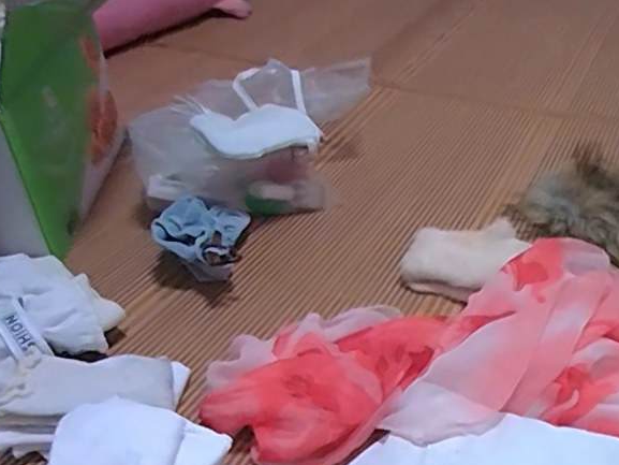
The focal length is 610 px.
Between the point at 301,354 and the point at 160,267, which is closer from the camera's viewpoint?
the point at 301,354

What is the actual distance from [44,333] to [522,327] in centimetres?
39.1

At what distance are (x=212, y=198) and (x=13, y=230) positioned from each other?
21.4 centimetres

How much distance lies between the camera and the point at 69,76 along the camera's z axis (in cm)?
72.1

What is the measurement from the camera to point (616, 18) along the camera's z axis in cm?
117.5

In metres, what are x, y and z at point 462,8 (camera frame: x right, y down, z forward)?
(0.295, -0.428, 1.180)

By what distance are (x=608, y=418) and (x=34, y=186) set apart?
1.851ft

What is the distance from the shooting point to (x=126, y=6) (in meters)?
1.06

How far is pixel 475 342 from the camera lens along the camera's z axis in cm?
45.5

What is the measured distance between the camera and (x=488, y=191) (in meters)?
0.76

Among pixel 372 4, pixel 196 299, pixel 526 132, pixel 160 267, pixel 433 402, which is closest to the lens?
pixel 433 402

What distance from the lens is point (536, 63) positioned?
1.03 meters

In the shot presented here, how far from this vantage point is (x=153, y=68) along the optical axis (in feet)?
3.69

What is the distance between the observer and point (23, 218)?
2.152 feet

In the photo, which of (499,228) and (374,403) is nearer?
(374,403)

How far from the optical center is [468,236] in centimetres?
60.1

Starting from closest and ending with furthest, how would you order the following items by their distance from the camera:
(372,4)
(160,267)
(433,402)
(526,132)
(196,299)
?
(433,402), (196,299), (160,267), (526,132), (372,4)

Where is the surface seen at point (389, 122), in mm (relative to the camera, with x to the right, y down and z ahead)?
(119, -160, 897)

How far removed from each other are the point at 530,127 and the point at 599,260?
14.65 inches

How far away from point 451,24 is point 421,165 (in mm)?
462

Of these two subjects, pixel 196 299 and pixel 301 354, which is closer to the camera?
pixel 301 354

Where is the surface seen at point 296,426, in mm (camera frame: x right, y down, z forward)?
(-9, 138, 422)

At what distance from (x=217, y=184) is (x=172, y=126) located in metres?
0.08
